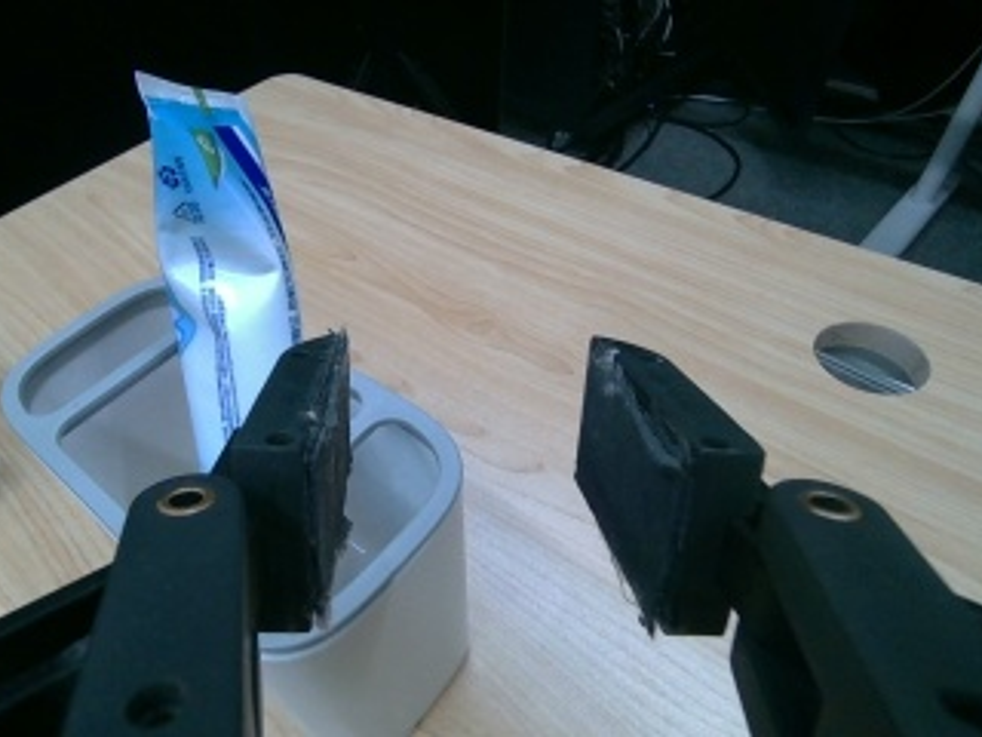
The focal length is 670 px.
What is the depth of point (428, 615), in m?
0.190
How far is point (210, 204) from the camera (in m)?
0.176
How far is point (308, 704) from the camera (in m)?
0.173
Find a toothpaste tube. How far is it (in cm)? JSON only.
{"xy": [222, 247], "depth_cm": 18.5}
